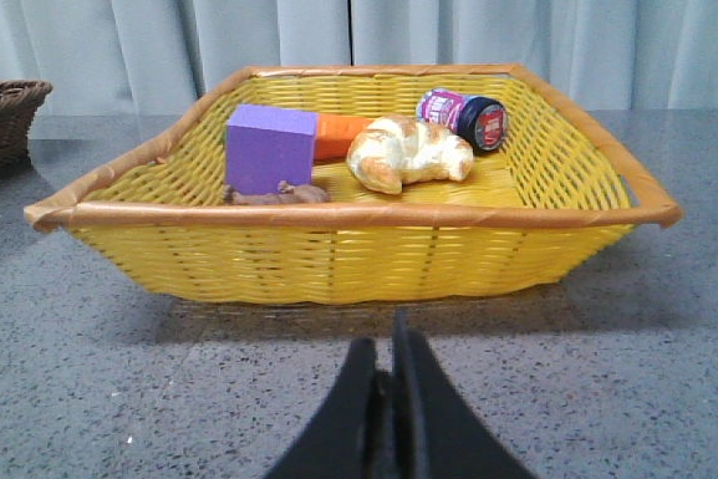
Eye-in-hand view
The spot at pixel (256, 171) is 1.6 inches above the table.
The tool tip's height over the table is 3.8 inches.
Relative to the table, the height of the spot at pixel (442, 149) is 1.4 inches.
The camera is 6.7 inches above the table.
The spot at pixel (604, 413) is 0.0 inches above the table.
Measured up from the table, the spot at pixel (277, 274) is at 1.4 inches.
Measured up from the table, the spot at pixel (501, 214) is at 2.7 inches.
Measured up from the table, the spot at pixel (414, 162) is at 1.1 inches.
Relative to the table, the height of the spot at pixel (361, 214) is 2.8 inches.
